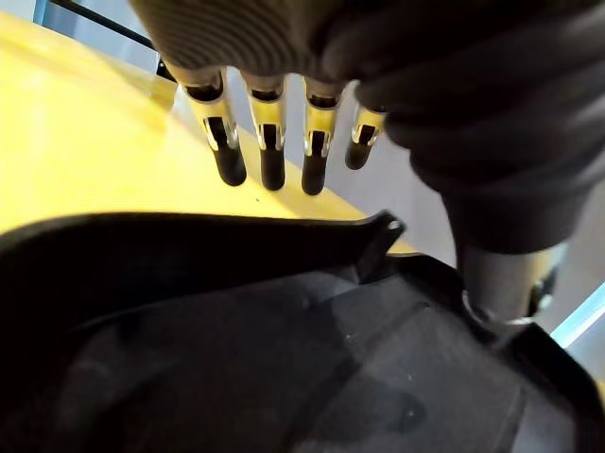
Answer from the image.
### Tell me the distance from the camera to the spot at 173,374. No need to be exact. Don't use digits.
Nine centimetres

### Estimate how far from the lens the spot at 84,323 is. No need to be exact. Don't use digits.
Nine centimetres

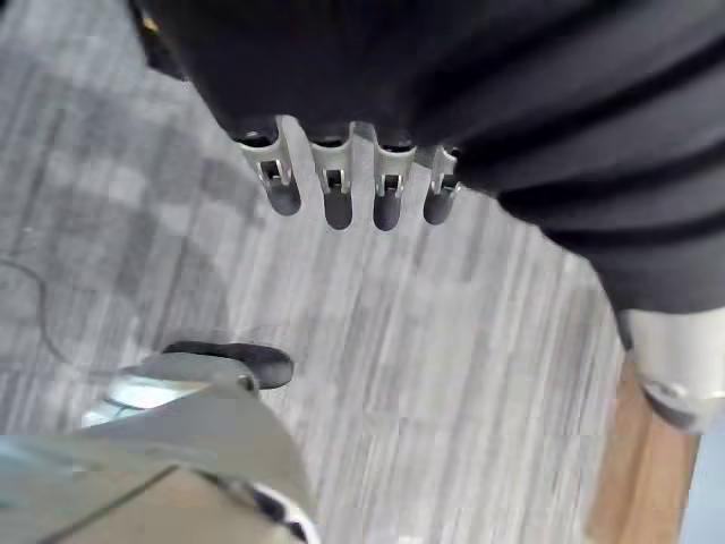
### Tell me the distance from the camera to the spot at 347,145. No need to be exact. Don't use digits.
Fourteen centimetres

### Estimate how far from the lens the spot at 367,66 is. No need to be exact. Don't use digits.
Seven centimetres

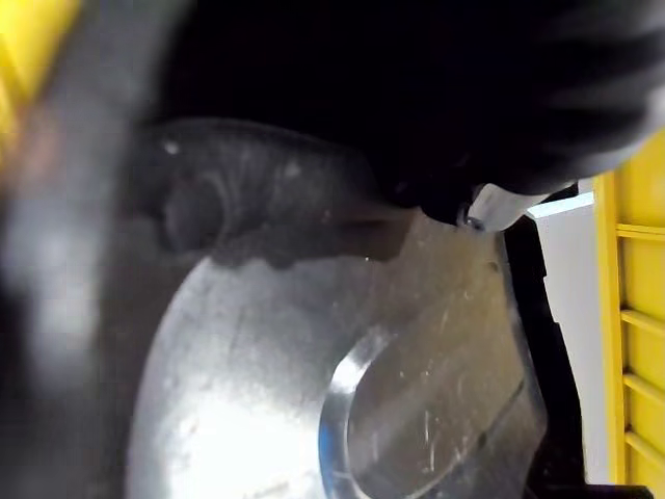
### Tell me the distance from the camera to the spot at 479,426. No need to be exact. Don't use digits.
Eleven centimetres

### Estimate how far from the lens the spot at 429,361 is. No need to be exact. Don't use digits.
Ten centimetres

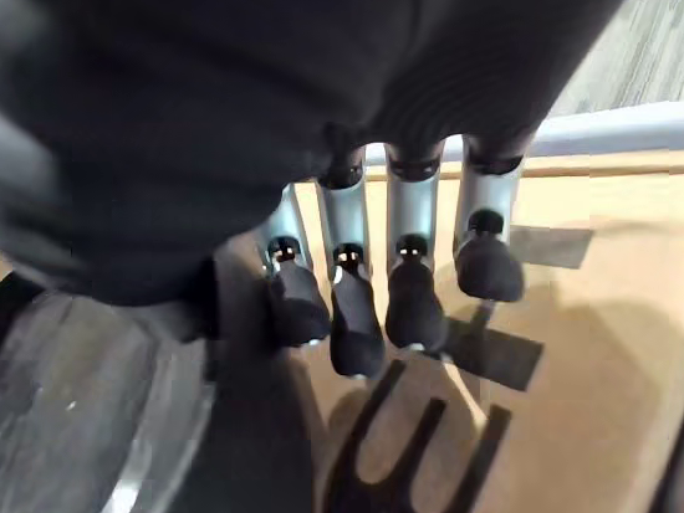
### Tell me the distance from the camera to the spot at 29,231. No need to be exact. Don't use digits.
Six centimetres

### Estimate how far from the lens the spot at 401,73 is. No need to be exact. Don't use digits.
Seven centimetres

